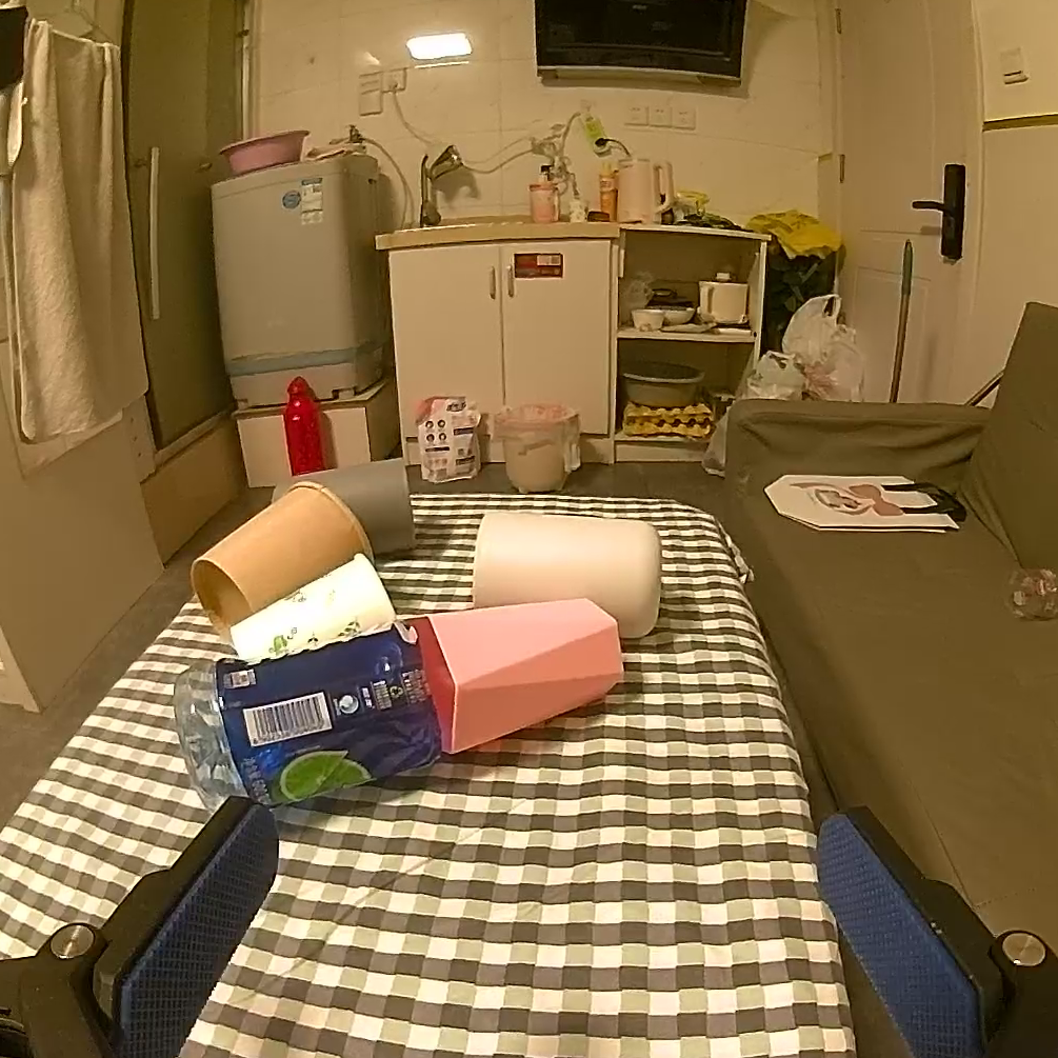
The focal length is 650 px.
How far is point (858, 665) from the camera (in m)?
0.682
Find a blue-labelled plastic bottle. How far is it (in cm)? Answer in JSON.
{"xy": [310, 727], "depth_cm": 24.1}
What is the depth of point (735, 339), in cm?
192.2
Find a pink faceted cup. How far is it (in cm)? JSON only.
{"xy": [531, 670], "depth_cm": 28.2}
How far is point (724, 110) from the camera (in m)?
1.716
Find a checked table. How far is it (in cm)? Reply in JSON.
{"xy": [531, 964], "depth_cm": 20.6}
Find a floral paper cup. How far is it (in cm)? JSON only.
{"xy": [315, 617], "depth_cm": 30.1}
